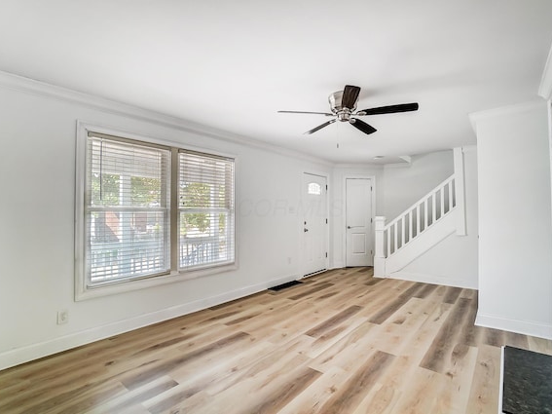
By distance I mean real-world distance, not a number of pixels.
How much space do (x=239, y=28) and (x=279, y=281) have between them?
13.4 feet

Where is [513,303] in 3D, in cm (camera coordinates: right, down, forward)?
(259, 105, 309)

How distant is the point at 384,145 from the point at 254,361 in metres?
3.88

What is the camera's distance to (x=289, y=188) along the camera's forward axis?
17.4 ft

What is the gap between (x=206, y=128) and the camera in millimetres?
3845

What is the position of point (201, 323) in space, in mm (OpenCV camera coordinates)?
(-860, 1346, 3344)

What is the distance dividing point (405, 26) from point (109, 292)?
135 inches

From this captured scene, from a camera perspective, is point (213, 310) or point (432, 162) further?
point (432, 162)

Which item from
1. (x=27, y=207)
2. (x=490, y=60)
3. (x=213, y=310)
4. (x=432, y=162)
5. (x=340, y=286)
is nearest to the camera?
(x=490, y=60)

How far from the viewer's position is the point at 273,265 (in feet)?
16.3

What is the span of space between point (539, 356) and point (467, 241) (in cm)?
290

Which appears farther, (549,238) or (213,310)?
(213,310)

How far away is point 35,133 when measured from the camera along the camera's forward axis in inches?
103

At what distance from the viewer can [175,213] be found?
358 centimetres

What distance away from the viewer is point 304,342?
284cm

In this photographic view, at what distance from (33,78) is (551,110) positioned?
4467 millimetres

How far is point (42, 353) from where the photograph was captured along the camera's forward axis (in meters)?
2.59

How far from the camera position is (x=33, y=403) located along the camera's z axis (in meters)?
1.98

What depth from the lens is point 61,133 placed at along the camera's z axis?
9.01ft

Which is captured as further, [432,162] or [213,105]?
[432,162]

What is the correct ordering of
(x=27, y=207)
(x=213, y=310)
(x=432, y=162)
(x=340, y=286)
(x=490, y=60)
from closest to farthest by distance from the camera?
(x=490, y=60), (x=27, y=207), (x=213, y=310), (x=340, y=286), (x=432, y=162)

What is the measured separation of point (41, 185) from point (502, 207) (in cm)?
464

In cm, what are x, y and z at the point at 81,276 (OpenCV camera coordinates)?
(-187, 66, 281)
